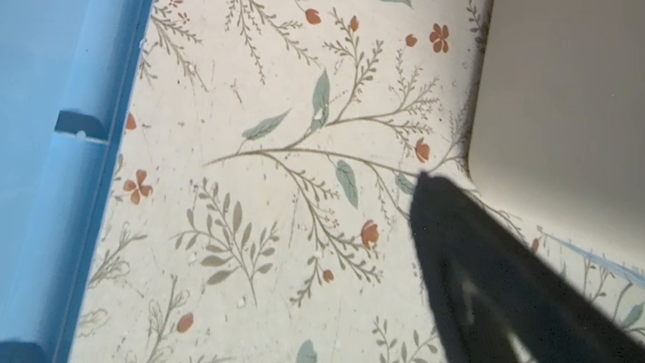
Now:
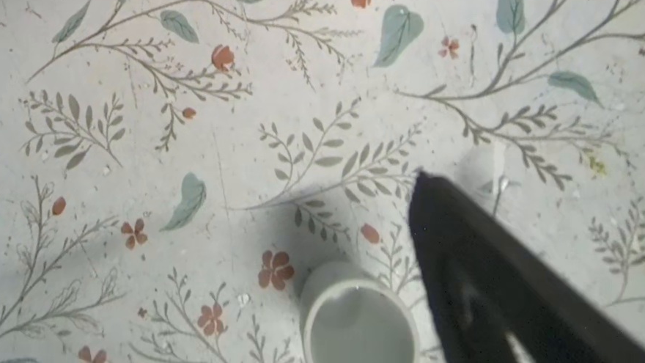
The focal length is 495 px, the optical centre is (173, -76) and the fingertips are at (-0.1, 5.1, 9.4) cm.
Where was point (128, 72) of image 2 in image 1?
[294, 206]
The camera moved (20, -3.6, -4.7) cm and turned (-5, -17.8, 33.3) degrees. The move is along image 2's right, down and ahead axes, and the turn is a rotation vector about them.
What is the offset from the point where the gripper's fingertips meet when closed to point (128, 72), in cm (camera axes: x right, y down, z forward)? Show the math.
Same point in image 1: (294, 206)
Lens distortion: small
Without the rotation = (294, 206) rotated by (5, 17.8, -33.3) degrees = (612, 25)
Disparity in x = 612 − 128 = 484 px
Pixels from centre = 612 − 173 = 439 px
Depth = (focal length × move right − pixels from centre × move ahead) ÷ disparity = (495 × 20 − 439 × (-4.7)) ÷ 484 = (9900 − (-2063.3)) ÷ 484 = 11963.3 ÷ 484 = 24.7 cm
Right of the camera ≈ -2.3 cm
Down from the camera ≈ 7.0 cm
Offset = (right, down, depth) − fingertips = (-2.3, 7.0, 24.7) − (-0.1, 5.1, 9.4) = (-2.2, 1.9, 15.3) cm
Would the fingertips close on that exact spot? no
